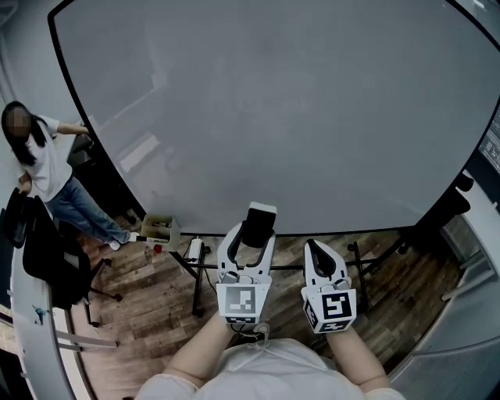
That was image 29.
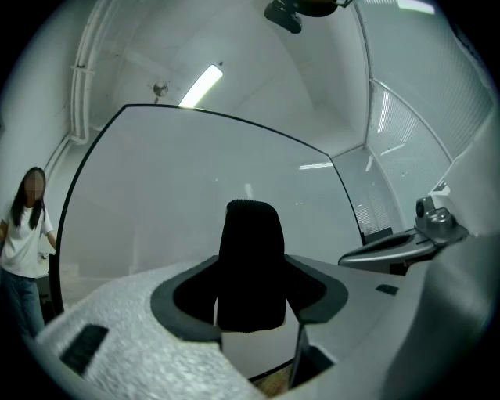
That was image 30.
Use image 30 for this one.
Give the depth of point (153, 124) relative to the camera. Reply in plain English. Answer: Point (153, 124) lies at roughly 0.27 m from the camera.
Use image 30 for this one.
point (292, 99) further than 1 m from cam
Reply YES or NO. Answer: YES
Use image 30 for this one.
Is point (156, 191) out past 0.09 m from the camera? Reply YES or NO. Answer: YES
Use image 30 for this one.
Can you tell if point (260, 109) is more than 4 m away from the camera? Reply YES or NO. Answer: NO
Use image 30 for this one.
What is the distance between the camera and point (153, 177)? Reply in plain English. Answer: Along the camera's viewing axis, point (153, 177) is 0.22 m out.
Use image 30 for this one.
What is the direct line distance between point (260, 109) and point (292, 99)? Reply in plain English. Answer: Between point (260, 109) and point (292, 99), the distance is 0.67 m.
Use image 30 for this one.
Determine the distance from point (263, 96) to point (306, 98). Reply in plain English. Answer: Between point (263, 96) and point (306, 98), the distance is 0.90 m.
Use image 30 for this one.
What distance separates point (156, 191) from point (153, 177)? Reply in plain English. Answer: Measured in 3D, the distance from point (156, 191) to point (153, 177) is 0.04 m.
